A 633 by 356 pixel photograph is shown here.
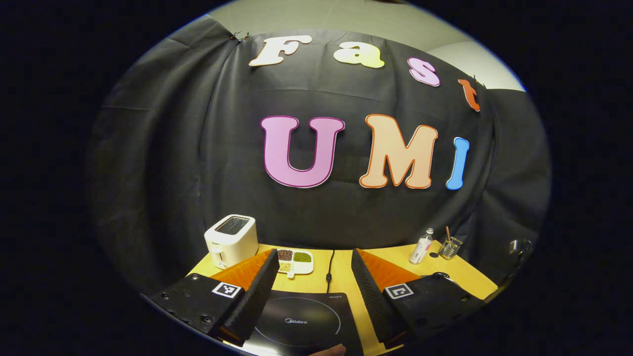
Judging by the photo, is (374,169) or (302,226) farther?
(302,226)

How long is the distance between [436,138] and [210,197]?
39.64 inches

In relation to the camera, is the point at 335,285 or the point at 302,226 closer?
the point at 335,285

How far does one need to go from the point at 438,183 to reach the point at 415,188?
138 mm

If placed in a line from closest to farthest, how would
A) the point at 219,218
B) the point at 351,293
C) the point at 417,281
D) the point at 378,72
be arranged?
the point at 417,281 < the point at 351,293 < the point at 378,72 < the point at 219,218

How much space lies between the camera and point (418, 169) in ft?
1.780

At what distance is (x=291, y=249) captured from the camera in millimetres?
583

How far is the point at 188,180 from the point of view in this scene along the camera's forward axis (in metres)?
0.479

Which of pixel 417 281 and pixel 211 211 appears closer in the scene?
pixel 417 281

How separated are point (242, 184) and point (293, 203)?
22.8 centimetres

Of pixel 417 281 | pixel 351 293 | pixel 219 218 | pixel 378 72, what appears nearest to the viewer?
pixel 417 281

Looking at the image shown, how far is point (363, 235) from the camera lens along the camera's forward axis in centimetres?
62.9

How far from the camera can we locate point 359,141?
1.776ft

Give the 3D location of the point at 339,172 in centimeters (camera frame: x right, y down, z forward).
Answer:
(8.0, -3.1, 57.0)

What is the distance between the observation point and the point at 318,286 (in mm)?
398

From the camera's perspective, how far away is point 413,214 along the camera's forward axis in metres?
0.598

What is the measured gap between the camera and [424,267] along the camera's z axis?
0.454 metres

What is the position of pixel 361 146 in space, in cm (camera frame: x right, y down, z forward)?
(16.2, -13.9, 54.5)

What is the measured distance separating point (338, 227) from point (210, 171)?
1.958ft

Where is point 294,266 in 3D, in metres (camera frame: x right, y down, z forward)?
(-0.080, 0.348, 0.484)

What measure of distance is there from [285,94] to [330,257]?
759 millimetres

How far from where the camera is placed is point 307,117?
21.10 inches

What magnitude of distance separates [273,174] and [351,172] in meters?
0.294
